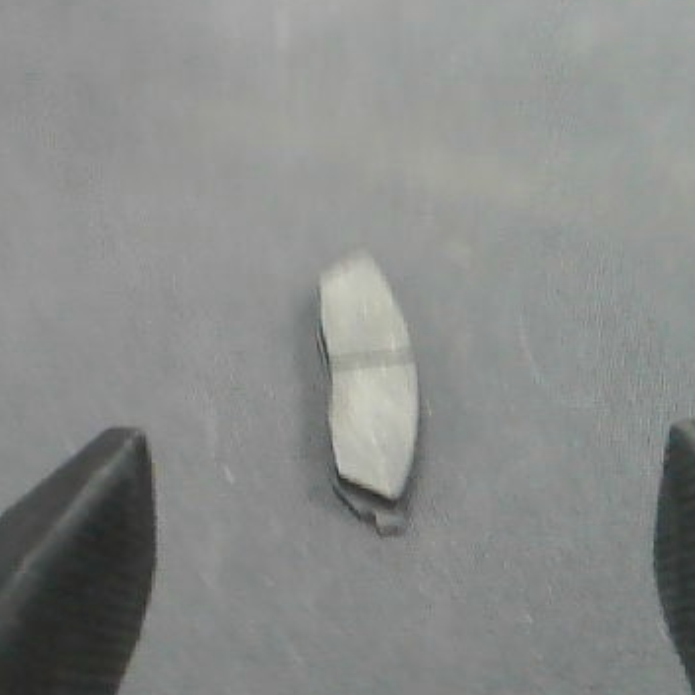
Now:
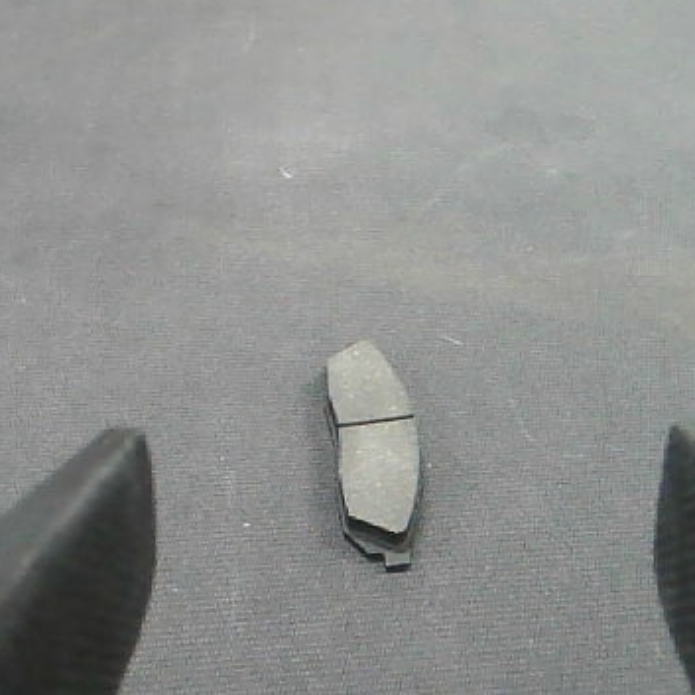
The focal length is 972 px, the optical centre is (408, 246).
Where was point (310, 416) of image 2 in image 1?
[299, 340]
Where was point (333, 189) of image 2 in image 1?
[334, 51]
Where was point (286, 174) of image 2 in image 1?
[281, 24]
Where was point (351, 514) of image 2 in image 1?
[342, 472]
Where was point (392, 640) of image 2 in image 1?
[382, 614]
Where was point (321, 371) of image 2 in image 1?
[314, 289]
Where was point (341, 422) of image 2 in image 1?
[334, 355]
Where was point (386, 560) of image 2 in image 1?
[379, 521]
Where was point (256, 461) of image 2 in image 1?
[242, 398]
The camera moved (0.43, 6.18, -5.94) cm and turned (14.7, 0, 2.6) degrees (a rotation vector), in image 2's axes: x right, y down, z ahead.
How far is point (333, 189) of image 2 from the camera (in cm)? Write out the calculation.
In image 1: (334, 51)
Lens distortion: small
Corrected for the turn = (334, 51) rotated by (-14.7, 0, -2.6) degrees = (332, 306)
Parallax in y = 306 - 189 = 117 px
Pixels from centre = 306 - 246 = 60 px
Depth = (focal length * move down - pixels from centre * move ahead) / parallax = (972 * 6.18 - 60 * (-5.94)) / 117 = (6006.96 - (-356.4)) / 117 = 6363.36 / 117 = 54.4 cm
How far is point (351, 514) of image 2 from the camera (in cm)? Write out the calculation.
In image 1: (342, 472)
Lens distortion: small
Corrected for the turn = (342, 472) rotated by (-14.7, 0, -2.6) degrees = (353, 761)
Parallax in y = 761 - 514 = 247 px
Pixels from centre = 761 - 246 = 515 px
Depth = (focal length * move down - pixels from centre * move ahead) / parallax = (972 * 6.18 - 515 * (-5.94)) / 247 = (6006.96 - (-3059.1)) / 247 = 9066.06 / 247 = 36.7 cm
